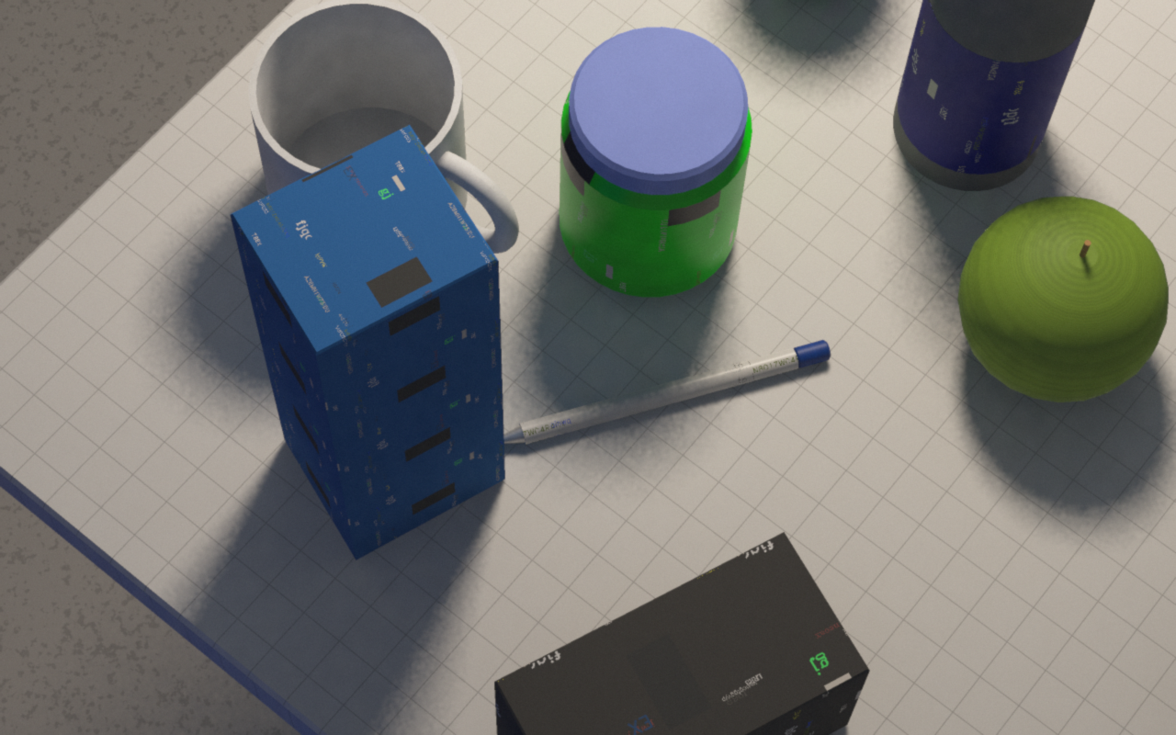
Operator: Next: the box @ (379, 337) or the jar @ (653, 161), which is closer to the camera?
Robot: I'd say the box.
Operator: How far away does the pen @ (669, 393) sit from the point where this was shot?
Robot: About 99.0 cm.
Operator: camera to the spot at pixel (513, 348) distance pls
Robot: I'd estimate 100.7 cm.
Operator: Distance of the spot at pixel (275, 171) from the lens?
Robot: Roughly 96.6 cm from the viewpoint.
Operator: What is the true 3D distance from the box @ (379, 337) to the jar @ (653, 161)?
Robot: Close to 17.1 cm.
Operator: depth from camera for the spot at pixel (987, 175)
Robot: It's about 103.1 cm away.
Operator: How far into the scene is the spot at pixel (1049, 77), counting from the camera?
Robot: Depth: 96.8 cm.
